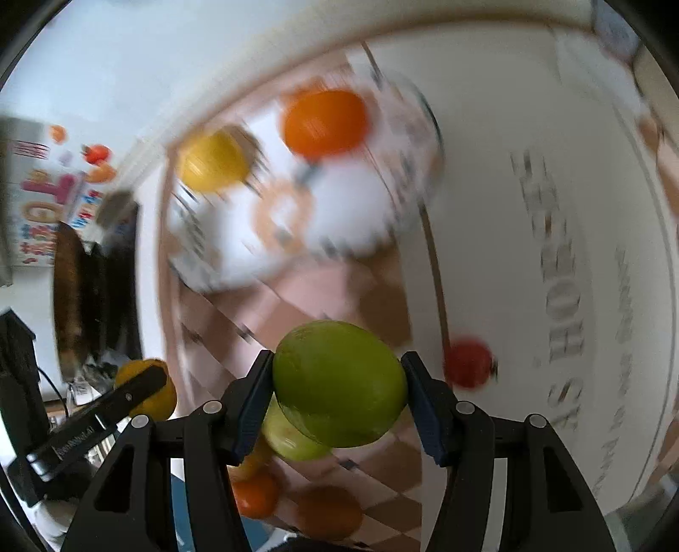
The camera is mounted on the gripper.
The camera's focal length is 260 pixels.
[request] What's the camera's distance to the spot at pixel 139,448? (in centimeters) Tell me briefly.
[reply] About 4.6cm.
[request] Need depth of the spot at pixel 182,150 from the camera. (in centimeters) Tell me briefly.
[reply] 29.8cm.
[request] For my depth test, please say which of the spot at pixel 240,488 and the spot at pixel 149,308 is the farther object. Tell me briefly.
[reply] The farther one is the spot at pixel 149,308.
